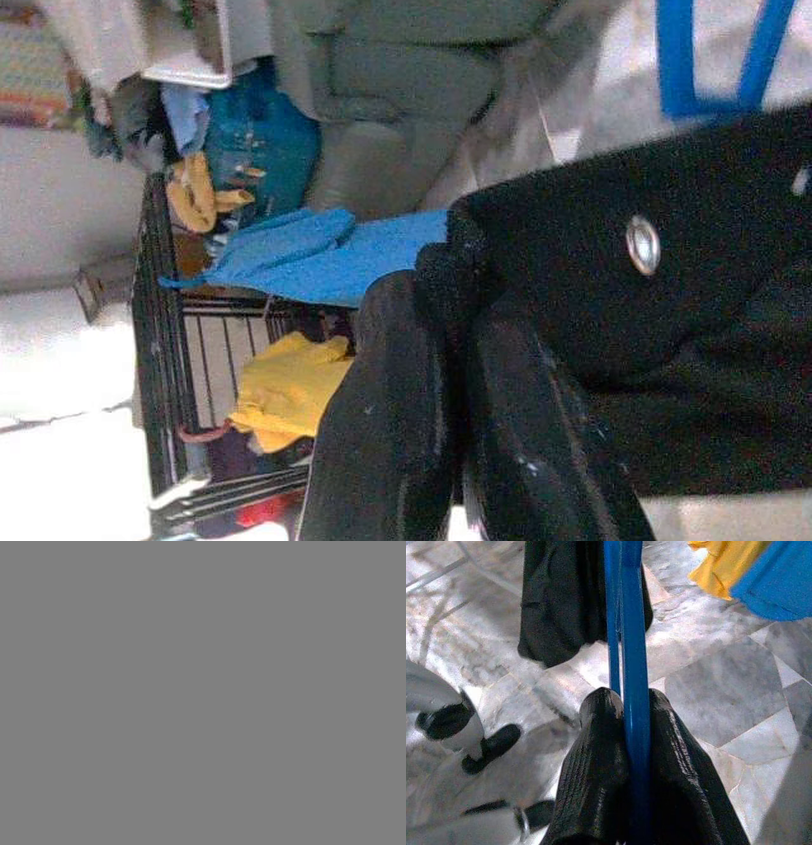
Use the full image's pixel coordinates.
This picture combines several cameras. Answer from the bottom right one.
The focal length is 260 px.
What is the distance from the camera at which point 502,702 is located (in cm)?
83.1

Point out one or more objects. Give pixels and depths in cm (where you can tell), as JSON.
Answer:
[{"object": "blue bar", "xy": [631, 667], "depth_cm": 7.2}, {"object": "black garment", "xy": [558, 599]}]

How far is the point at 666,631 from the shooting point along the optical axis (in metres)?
0.965

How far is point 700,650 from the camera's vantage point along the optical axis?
3.087ft

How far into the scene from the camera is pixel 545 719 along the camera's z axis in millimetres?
808

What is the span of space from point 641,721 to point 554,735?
754 millimetres

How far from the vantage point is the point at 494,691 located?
84.5 cm

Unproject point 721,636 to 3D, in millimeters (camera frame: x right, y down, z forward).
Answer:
(427, -215, 972)

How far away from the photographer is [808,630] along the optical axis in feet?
3.267

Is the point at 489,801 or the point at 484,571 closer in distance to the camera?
the point at 489,801

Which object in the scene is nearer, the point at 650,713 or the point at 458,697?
the point at 650,713

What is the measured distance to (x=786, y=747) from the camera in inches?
32.32

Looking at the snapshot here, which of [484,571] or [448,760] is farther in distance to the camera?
[484,571]

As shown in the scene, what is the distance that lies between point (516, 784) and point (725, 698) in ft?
2.383

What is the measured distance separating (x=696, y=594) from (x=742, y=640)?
0.876ft

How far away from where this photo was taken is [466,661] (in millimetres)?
886

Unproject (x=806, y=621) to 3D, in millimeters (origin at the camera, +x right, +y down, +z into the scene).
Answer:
(784, -286, 1011)
